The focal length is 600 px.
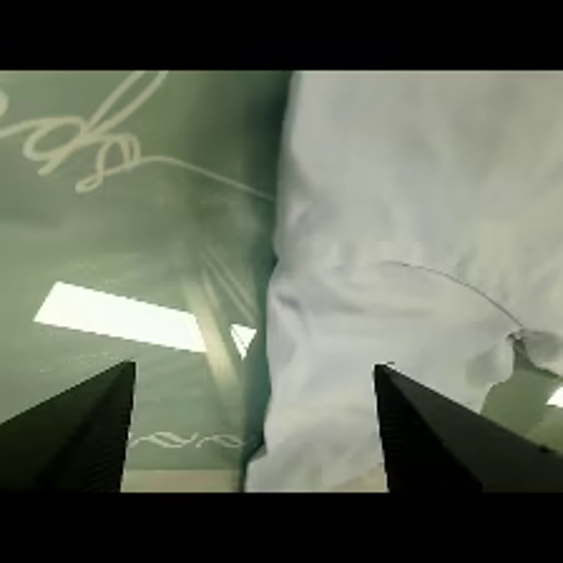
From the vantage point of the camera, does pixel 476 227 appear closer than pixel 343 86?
No

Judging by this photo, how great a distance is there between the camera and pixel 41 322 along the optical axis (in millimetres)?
221

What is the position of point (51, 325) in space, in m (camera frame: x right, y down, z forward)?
(-0.078, 0.013, 0.223)

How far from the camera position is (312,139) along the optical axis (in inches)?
8.37

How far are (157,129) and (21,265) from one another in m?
0.064

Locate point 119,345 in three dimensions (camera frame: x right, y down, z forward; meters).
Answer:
(-0.058, 0.022, 0.244)

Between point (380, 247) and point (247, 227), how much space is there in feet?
0.213

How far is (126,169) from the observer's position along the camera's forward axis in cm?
19.8

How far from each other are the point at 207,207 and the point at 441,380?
21.8cm

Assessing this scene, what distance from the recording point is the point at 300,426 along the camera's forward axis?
1.075ft

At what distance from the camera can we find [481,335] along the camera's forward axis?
1.197 feet

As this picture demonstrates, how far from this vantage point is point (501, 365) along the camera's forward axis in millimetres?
403

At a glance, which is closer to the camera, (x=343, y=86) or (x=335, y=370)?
(x=343, y=86)

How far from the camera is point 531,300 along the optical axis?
0.369 metres

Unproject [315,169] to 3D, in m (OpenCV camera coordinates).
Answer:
(0.019, -0.045, 0.221)

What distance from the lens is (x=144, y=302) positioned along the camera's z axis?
23.6 centimetres

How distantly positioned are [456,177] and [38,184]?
0.173 meters

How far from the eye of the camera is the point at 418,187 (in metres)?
0.255

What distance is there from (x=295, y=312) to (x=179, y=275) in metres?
0.058

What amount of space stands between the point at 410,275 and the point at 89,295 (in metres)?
0.152
